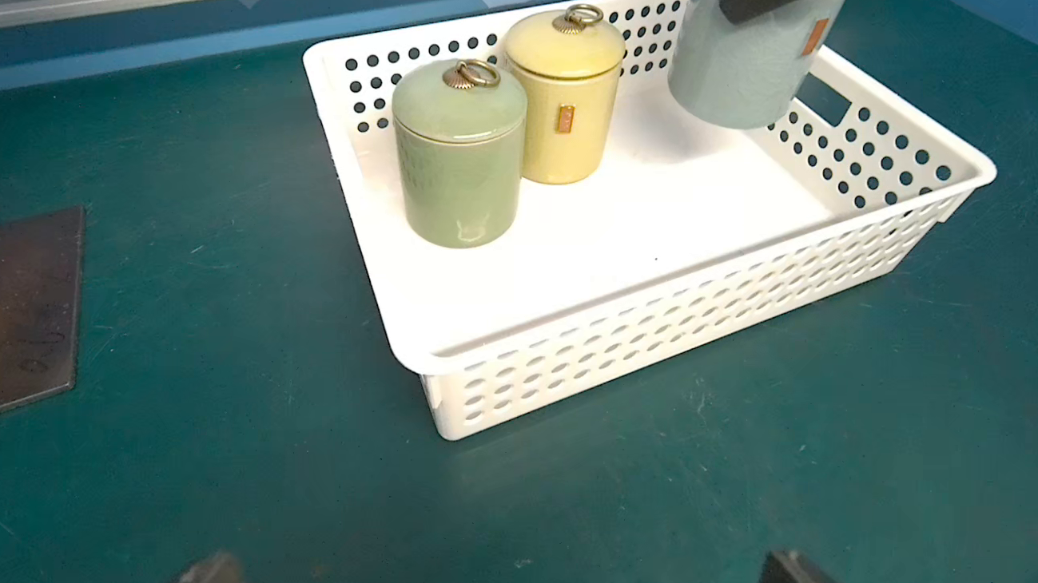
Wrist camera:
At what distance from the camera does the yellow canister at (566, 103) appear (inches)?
It's 13.5 in away.
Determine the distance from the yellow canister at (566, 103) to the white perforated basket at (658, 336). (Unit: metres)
Straight line: 0.152 m.
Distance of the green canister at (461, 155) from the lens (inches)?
Estimated at 11.7 in.
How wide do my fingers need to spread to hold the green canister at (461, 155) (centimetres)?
Maybe 7.2 cm.
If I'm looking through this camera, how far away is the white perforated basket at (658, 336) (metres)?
Roughly 0.273 m.
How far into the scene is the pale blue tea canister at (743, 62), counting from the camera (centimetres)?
The depth is 29.6 cm.
